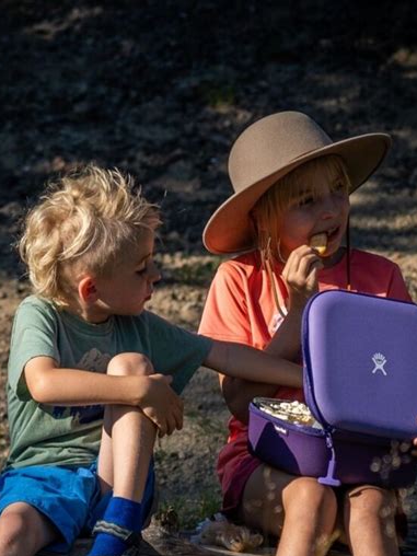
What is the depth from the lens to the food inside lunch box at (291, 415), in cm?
776.0
